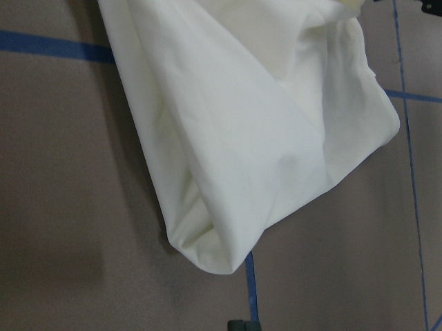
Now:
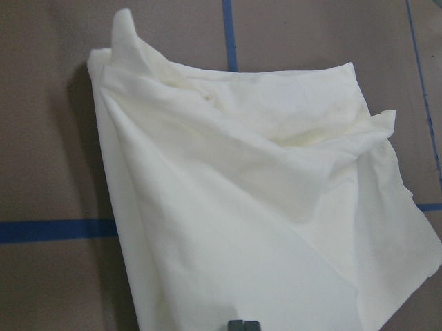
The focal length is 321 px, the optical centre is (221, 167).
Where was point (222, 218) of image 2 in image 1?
[210, 54]
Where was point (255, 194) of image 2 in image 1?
[237, 40]
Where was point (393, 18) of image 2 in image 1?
out of view
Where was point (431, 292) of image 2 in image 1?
[387, 164]
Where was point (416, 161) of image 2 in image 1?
[381, 49]
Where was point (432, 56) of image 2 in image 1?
out of view
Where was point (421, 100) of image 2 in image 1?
out of view
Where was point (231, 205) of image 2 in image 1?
[217, 45]
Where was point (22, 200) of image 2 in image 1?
[23, 15]
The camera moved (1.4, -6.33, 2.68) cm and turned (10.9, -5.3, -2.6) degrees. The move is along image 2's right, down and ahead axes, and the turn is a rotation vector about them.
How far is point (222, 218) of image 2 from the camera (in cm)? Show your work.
In image 1: (210, 54)
Lens distortion: small
Without the rotation = (210, 54) rotated by (-10.9, 5.3, 2.6) degrees = (243, 119)
Shift in y = 119 - 218 = -99 px
Pixels from centre = 119 - 167 = -48 px
Depth = (focal length * move down - pixels from centre * move ahead) / shift = (321 * (-6.33) - (-48) * 2.68) / (-99) = (-2031.93 - (-128.64)) / (-99) = -1903.29 / (-99) = 19.2 cm
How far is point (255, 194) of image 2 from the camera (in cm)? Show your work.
In image 1: (237, 40)
Lens distortion: small
Without the rotation = (237, 40) rotated by (-10.9, 5.3, 2.6) degrees = (270, 107)
Shift in y = 107 - 194 = -87 px
Pixels from centre = 107 - 167 = -60 px
Depth = (focal length * move down - pixels from centre * move ahead) / shift = (321 * (-6.33) - (-60) * 2.68) / (-87) = (-2031.93 - (-160.8)) / (-87) = -1871.13 / (-87) = 21.5 cm
